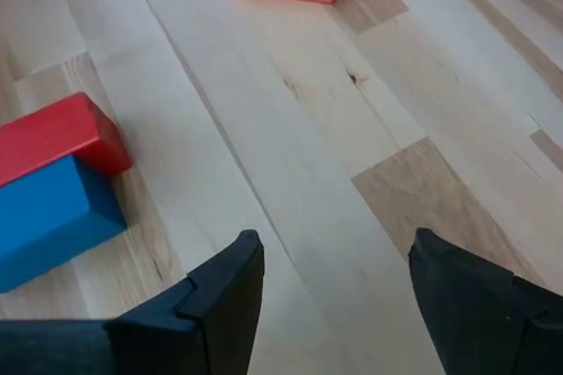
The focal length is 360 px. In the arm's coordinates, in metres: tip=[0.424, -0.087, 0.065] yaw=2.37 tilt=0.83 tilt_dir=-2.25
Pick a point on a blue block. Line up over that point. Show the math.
Blue block: at (24, 223)
Where the gripper would land: (338, 286)
Offset right in the image ≈ -0.121 m
Offset up in the image ≈ 0.018 m
Image right, in the arm's axes = (cos(yaw), sin(yaw)) = (cos(2.37), sin(2.37)) = (-0.717, 0.697)
Image up, in the arm's axes = (-sin(yaw), cos(yaw)) = (-0.697, -0.717)
Move = offset right × image right + offset up × image up = -0.121 × (-0.717, 0.697) + 0.018 × (-0.697, -0.717) = (0.074, -0.097) m
New position = tip + move = (0.424, -0.087) + (0.074, -0.097) = (0.498, -0.184) m
Distance to move = √(0.074² + (-0.097)²) = 0.122 m
Lined up to begin with (within 0.02 m)? 0.122 ≥ 0.02, so no
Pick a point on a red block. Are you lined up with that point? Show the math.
Red block: at (37, 143)
Where the gripper would land: (338, 286)
Offset right in the image ≈ -0.124 m
Offset up in the image ≈ 0.053 m
Image right, in the arm's axes = (cos(yaw), sin(yaw)) = (cos(2.37), sin(2.37)) = (-0.717, 0.697)
Image up, in the arm's axes = (-sin(yaw), cos(yaw)) = (-0.697, -0.717)
Move = offset right × image right + offset up × image up = -0.124 × (-0.717, 0.697) + 0.053 × (-0.697, -0.717) = (0.052, -0.124) m
New position = tip + move = (0.424, -0.087) + (0.052, -0.124) = (0.476, -0.211) m
Distance to move = √(0.052² + (-0.124)²) = 0.134 m
Lined up (within 0.02 m)? 0.134 ≥ 0.02, so no
